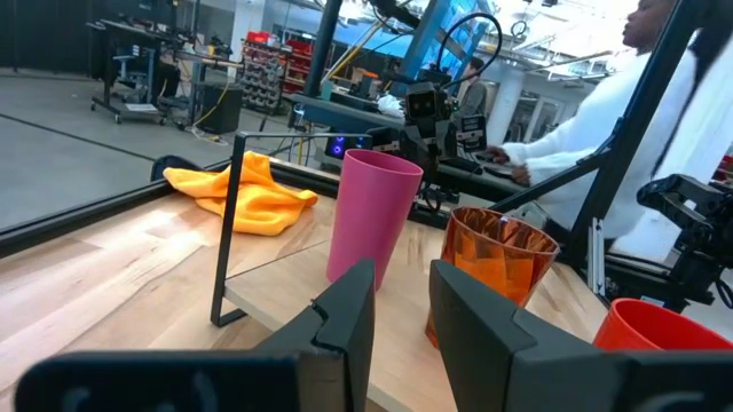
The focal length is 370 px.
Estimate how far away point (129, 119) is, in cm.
411.5
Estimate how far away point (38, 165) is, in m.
2.583
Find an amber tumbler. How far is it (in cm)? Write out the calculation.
Position in the image: (502, 251)
Endpoints: (449, 219), (542, 275)
Span in pixels = √((542 - 449)² + (275 - 219)²) = 109 px
True span ≈ 8.2 cm
Depth = focal length × true span / span in pixels = 370 × 8.2 / 109 = 27.8 cm
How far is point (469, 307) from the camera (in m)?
0.074
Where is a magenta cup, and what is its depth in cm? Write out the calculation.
Position in the image: (380, 177)
Endpoints: (336, 213), (402, 226)
Span in pixels = √((402 - 336)² + (226 - 213)²) = 67 px
True span ≈ 6.5 cm
Depth = focal length × true span / span in pixels = 370 × 6.5 / 67 = 35.9 cm
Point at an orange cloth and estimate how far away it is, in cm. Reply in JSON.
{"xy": [270, 205], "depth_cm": 58.9}
